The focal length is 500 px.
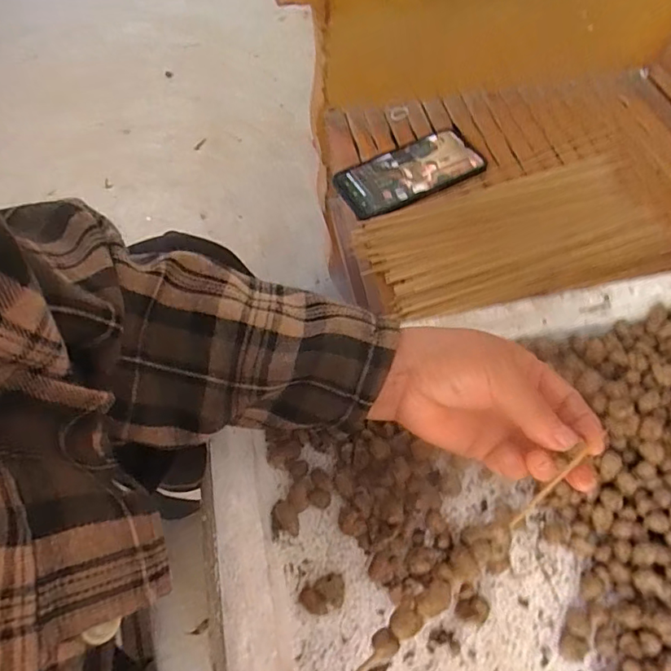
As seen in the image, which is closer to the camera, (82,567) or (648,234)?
(82,567)

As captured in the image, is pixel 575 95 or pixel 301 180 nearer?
pixel 575 95

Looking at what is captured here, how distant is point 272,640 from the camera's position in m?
0.302

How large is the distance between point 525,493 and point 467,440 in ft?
0.343

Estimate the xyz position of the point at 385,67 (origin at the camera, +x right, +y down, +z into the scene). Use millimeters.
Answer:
(60, -323, 605)

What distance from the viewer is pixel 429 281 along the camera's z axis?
0.494 m

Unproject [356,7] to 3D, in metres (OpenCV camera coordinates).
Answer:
(0.022, -0.351, 0.538)

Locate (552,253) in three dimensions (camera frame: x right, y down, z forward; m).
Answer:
(0.219, -0.083, 0.507)

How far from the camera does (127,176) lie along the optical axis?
1.150 m

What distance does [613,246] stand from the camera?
0.506 metres

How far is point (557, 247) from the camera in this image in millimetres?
511

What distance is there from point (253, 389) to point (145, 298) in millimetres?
74

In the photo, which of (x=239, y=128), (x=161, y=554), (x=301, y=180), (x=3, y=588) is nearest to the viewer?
(x=3, y=588)

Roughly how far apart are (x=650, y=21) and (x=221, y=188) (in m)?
0.808

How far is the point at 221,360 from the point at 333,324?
0.211 feet

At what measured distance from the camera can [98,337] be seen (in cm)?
23.0

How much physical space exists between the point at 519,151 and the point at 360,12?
0.772 feet

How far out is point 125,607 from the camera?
0.588 ft

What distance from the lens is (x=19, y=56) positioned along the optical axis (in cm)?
144.7

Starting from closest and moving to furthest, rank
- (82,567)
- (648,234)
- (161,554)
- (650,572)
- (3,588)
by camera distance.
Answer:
1. (3,588)
2. (82,567)
3. (161,554)
4. (650,572)
5. (648,234)

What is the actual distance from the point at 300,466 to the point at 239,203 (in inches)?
32.28

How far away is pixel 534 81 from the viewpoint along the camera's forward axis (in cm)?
64.1

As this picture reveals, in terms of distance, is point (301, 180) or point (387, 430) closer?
point (387, 430)
